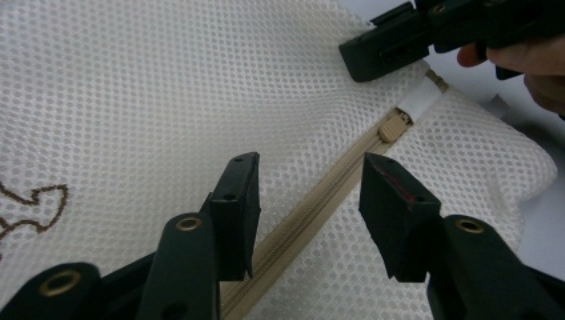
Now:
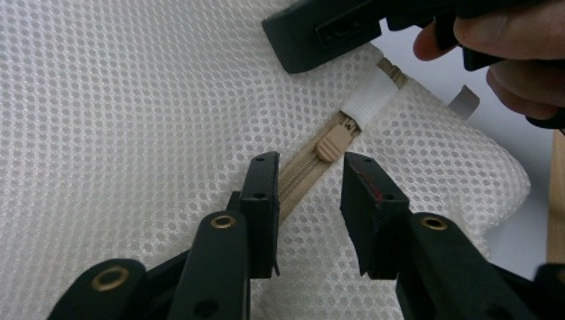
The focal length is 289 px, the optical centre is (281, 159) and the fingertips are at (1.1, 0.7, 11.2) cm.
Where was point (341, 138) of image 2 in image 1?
[398, 126]
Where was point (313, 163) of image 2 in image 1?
[377, 143]
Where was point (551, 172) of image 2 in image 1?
out of view
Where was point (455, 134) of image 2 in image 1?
[490, 127]
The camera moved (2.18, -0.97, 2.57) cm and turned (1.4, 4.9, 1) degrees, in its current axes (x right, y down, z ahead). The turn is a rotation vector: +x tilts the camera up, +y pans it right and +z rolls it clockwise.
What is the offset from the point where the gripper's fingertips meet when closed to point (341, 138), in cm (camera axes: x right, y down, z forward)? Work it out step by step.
Match in image 1: (398, 126)
Lens distortion: small
Corrected for the turn = (398, 126) rotated by (-1.4, -4.9, -1) degrees = (369, 132)
Parallax in x = 369 − 341 = 28 px
Pixels from centre = 369 − 281 = 88 px
Depth = (focal length × move right − pixels from centre × move ahead) ÷ parallax = (289 × 2.18 − 88 × 2.57) ÷ 28 = (630.02 − 226.16) ÷ 28 = 403.86 ÷ 28 = 14.4 cm
Right of the camera = (x − centre x) × depth ÷ focal length = (341 − 281) × 14.4 ÷ 289 = 3.0 cm
Down from the camera = (y − centre y) × depth ÷ focal length = (138 − 159) × 14.4 ÷ 289 = -1.0 cm
From the fingertips = (right, down, depth) − fingertips = (3.0, -1.0, 14.4) − (1.1, 0.7, 11.2) = (1.9, -1.7, 3.2) cm
Between the fingers? no
